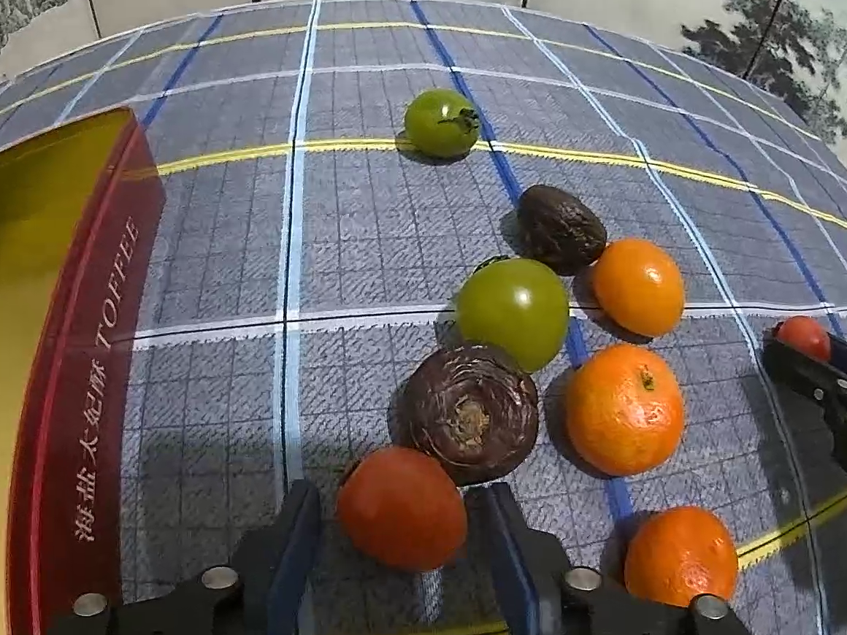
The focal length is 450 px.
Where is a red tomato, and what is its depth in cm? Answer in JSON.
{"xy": [401, 509], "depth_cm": 9.9}
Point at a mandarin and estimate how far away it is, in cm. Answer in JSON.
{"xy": [680, 557], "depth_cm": 9.5}
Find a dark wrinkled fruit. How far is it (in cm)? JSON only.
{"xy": [471, 412], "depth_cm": 11.8}
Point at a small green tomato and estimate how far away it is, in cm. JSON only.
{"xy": [442, 122], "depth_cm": 18.2}
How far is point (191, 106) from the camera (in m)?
0.23
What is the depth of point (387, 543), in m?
0.10
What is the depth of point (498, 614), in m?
0.11
